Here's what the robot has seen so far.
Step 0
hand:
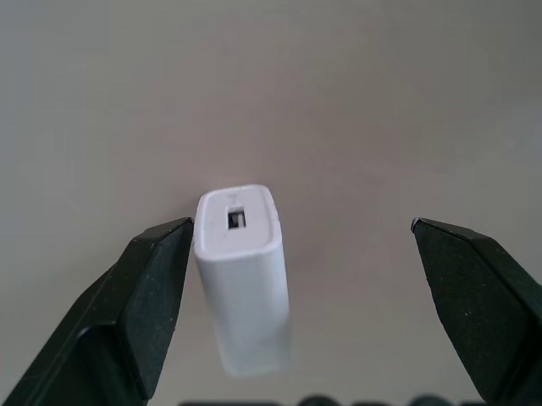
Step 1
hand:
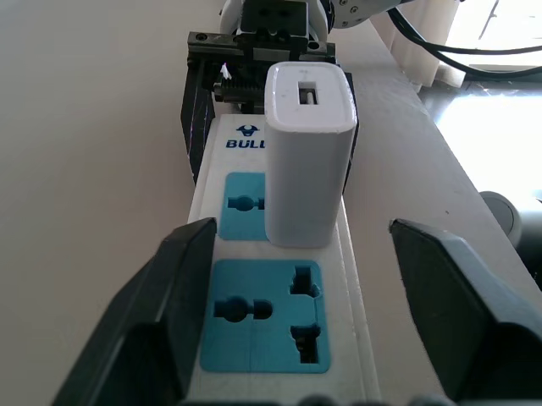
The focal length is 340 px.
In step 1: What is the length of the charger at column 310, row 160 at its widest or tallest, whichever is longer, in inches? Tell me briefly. Approximately 2 inches.
